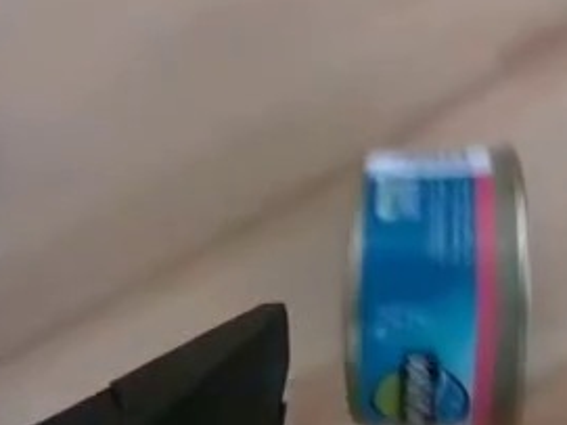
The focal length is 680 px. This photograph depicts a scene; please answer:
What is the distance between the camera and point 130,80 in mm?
248

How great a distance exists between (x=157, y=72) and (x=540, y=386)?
0.176m

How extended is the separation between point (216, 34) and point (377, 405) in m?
0.140

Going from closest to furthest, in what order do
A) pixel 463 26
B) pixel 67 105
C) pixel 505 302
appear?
pixel 505 302
pixel 463 26
pixel 67 105

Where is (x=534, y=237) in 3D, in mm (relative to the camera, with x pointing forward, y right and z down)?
(233, 90, 9)

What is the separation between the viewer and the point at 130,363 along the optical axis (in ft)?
0.839

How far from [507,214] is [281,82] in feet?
0.355

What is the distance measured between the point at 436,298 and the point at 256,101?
113 mm

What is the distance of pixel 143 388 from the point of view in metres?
0.080

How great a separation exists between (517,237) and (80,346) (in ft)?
0.542

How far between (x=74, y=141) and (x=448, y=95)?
130 mm

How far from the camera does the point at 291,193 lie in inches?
9.59

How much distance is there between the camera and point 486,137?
0.233 metres

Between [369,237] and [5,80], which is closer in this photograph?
[369,237]

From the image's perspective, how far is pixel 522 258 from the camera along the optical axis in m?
0.156

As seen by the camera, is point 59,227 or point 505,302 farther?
point 59,227

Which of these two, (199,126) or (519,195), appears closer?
(519,195)

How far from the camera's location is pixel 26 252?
0.845 ft

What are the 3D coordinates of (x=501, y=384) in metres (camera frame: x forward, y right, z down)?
(0.160, 0.053, 0.042)

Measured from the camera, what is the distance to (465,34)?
0.759 ft

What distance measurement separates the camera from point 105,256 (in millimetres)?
254

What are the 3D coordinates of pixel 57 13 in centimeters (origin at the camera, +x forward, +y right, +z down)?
(25.0, -7.4, -6.7)

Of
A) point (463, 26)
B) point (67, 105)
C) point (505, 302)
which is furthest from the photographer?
point (67, 105)
